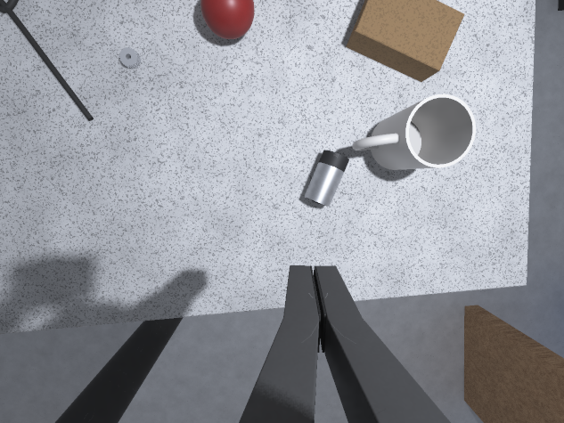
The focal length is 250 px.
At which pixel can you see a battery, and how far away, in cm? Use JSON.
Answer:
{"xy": [326, 177], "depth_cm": 29.1}

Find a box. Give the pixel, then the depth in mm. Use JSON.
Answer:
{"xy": [404, 28], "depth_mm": 268}

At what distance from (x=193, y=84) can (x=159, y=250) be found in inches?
8.33

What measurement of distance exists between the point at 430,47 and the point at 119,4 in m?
0.356

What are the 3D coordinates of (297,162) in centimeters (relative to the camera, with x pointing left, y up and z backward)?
(-1.9, 6.3, -31.9)

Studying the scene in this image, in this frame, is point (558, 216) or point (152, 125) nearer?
point (152, 125)

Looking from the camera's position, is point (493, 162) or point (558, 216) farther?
point (558, 216)

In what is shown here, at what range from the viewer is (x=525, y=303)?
1.198 m

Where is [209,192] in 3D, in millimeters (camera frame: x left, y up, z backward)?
(92, 25, -319)

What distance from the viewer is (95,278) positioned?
328 millimetres

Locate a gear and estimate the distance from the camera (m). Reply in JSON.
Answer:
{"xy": [126, 57], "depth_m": 0.287}

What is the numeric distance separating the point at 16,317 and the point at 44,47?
33.6 cm

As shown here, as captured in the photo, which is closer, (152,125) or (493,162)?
(152,125)

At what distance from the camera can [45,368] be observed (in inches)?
44.68

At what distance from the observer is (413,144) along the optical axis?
1.045 feet

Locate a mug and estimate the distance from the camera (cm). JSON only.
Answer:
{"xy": [429, 134], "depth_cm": 30.2}

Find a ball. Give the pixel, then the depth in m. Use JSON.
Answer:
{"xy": [227, 5], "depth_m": 0.242}

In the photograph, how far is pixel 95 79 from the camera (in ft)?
0.966

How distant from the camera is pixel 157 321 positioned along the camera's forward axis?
2.303ft

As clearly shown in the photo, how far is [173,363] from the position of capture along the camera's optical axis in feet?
3.805

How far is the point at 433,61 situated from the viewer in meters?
0.275

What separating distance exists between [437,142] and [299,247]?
0.205m
